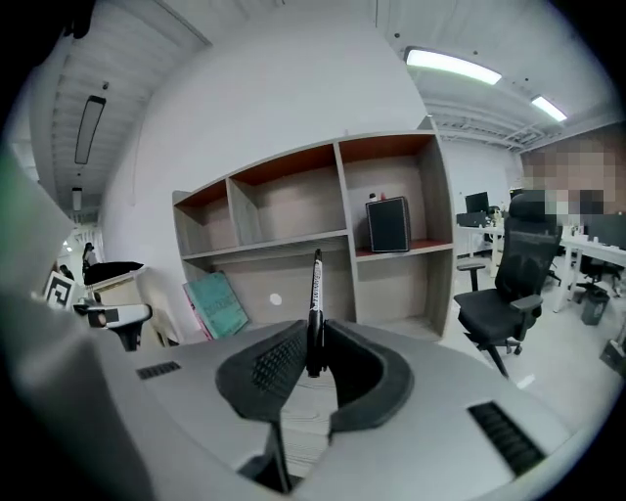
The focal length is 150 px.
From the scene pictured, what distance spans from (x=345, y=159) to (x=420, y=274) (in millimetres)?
427

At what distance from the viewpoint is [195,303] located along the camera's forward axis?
0.417m

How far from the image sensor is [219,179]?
0.363 metres

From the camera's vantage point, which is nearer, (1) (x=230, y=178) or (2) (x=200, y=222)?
(1) (x=230, y=178)

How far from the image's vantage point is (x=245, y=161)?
0.473m

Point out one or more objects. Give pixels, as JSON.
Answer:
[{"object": "black pen", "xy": [315, 295]}]

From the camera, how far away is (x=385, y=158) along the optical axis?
386mm

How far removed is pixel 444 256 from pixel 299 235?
0.429 m

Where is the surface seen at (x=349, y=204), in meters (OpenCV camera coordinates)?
(0.100, -0.136, 0.433)

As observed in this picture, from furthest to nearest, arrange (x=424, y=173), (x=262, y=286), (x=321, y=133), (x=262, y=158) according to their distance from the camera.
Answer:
(x=262, y=286) → (x=262, y=158) → (x=321, y=133) → (x=424, y=173)

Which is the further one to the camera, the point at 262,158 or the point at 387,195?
the point at 262,158

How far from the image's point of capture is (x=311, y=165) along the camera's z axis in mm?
405

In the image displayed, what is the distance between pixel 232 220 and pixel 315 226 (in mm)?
248

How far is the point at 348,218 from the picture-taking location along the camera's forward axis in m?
0.315

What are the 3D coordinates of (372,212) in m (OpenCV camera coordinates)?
(0.124, -0.080, 0.315)

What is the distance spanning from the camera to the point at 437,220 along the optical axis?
329 mm

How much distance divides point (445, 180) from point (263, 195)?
1.754ft

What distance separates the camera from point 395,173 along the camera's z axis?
389 mm
